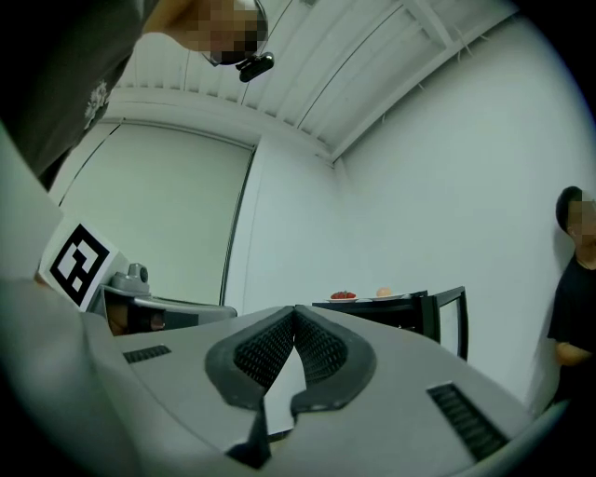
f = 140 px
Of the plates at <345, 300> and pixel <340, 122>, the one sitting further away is pixel <340, 122>.
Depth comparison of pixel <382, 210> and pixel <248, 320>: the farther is pixel <382, 210>.
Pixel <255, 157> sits 1141 mm from the camera.
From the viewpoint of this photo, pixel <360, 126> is 1269 mm away.
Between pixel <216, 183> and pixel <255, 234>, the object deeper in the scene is pixel <216, 183>.
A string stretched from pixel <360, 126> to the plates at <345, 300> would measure 1767 mm.
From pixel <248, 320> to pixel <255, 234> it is 868 mm.
